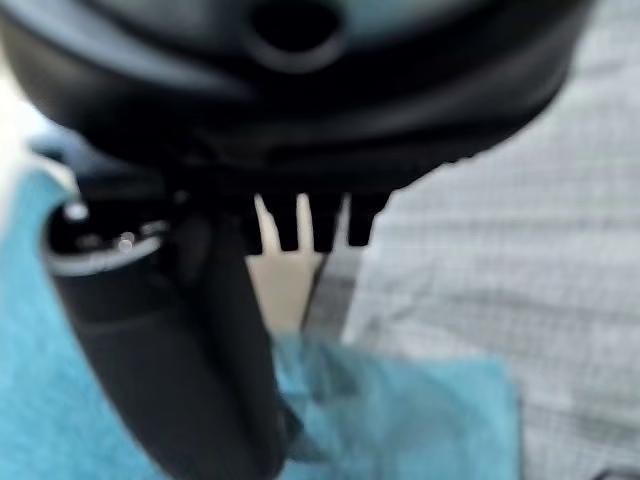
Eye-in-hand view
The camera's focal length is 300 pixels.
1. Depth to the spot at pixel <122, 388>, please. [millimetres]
Looks like 70 mm.
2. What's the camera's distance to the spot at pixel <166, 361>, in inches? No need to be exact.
The depth is 3 in.
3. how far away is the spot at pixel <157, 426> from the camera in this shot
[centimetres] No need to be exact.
Roughly 8 cm from the viewpoint.
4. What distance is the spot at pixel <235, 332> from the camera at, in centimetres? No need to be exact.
Depth: 8 cm.
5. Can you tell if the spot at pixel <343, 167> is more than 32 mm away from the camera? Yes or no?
Yes.
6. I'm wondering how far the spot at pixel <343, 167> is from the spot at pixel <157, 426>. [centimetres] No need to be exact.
Roughly 8 cm.
